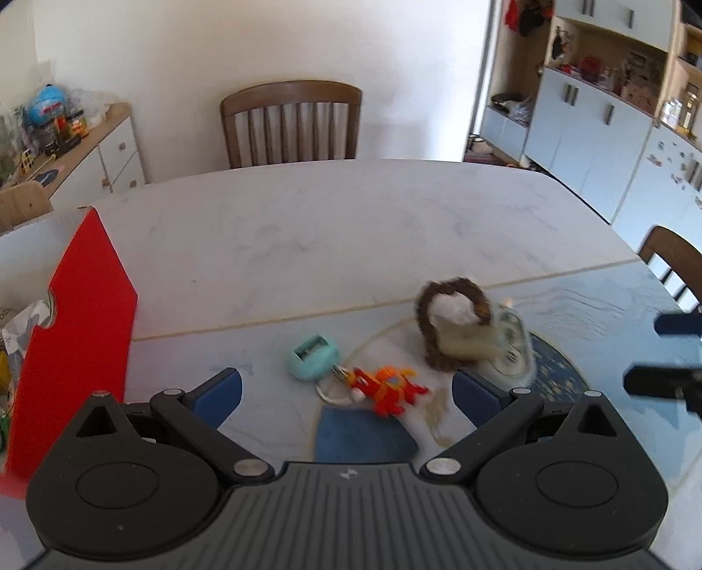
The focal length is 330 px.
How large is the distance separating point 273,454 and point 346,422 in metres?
0.05

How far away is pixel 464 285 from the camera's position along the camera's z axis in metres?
0.23

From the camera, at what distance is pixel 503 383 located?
22.0cm

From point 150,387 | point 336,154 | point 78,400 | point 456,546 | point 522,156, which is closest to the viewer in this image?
point 456,546

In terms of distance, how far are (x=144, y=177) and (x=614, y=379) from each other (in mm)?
1339

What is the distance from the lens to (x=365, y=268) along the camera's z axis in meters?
0.32

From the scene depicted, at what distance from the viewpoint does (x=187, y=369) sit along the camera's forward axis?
23.1 centimetres

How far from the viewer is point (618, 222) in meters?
1.50

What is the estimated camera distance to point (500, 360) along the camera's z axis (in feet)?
0.75

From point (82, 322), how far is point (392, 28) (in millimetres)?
1181

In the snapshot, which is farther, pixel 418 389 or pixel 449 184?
pixel 449 184

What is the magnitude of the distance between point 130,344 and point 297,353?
15.5 cm

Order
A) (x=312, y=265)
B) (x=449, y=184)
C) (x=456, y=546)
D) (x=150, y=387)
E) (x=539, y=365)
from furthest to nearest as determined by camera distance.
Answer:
(x=449, y=184) > (x=312, y=265) > (x=539, y=365) > (x=150, y=387) > (x=456, y=546)

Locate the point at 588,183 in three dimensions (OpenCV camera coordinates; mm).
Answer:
(1604, -728, 1667)

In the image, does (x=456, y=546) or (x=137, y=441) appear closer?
(x=456, y=546)

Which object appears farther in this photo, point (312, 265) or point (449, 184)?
point (449, 184)

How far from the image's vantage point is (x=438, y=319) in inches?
9.72

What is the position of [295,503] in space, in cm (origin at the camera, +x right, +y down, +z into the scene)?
(-0.9, 3.7, 4.9)

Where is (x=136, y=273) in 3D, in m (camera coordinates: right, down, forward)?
(-0.227, -0.020, 0.300)

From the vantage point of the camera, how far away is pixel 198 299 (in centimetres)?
28.1

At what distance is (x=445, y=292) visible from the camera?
0.24 m

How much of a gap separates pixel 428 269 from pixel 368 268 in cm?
6.1

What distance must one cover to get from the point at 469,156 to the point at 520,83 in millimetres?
991
